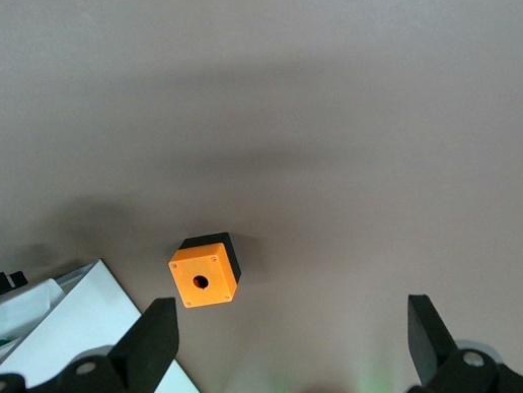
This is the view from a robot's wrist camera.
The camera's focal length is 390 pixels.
The orange cube lies roughly 41.4 cm from the fingertips.
